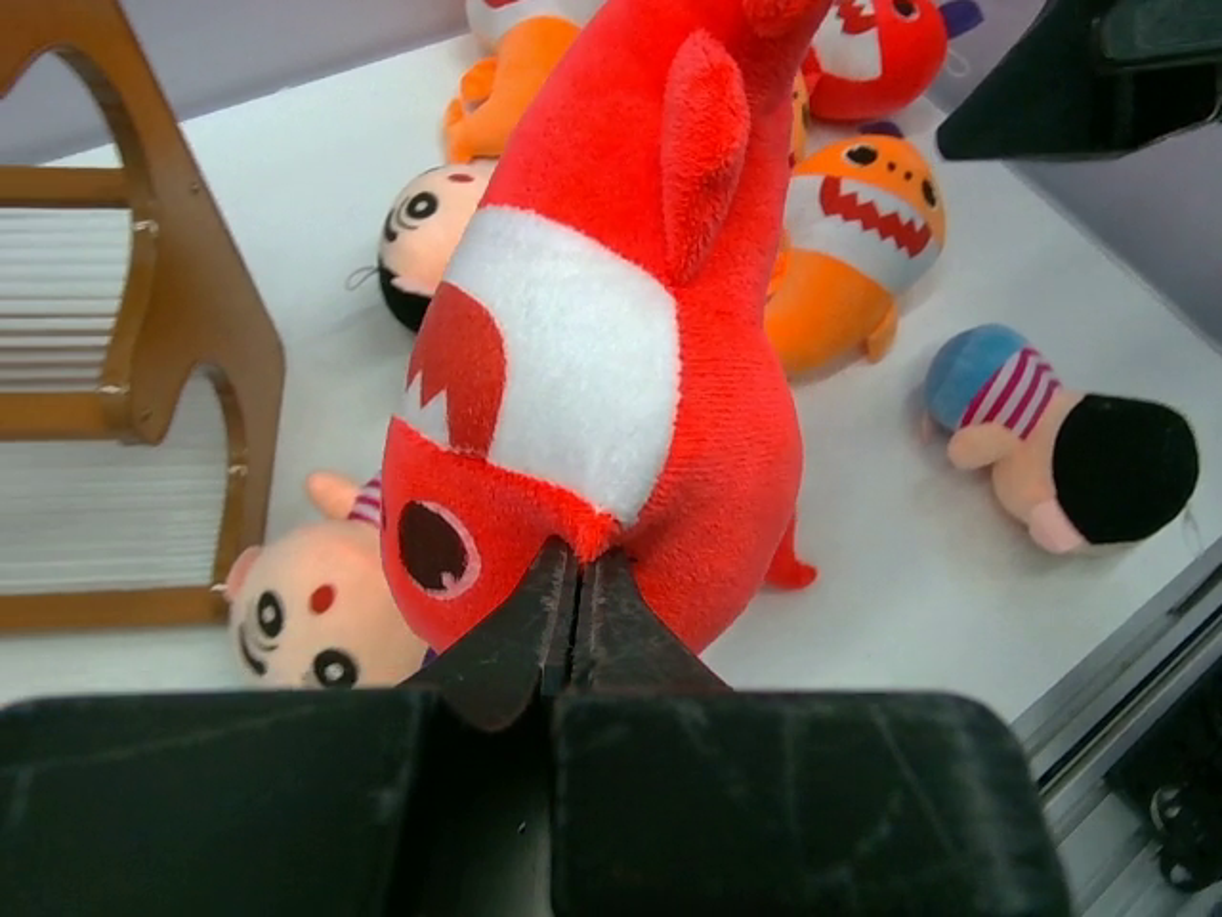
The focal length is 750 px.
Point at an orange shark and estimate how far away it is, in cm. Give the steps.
Location: (863, 205)
Edge pixels: (840, 357), (880, 137)
Size in the image = √((880 − 840)² + (357 − 137)²) = 224 px
Real size ≈ 15.3 cm
Depth = focal length × real size / size in the image = 750 × 15.3 / 224 = 51.2 cm
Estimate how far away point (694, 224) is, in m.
0.142
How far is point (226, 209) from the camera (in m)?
0.547
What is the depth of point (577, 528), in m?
0.133
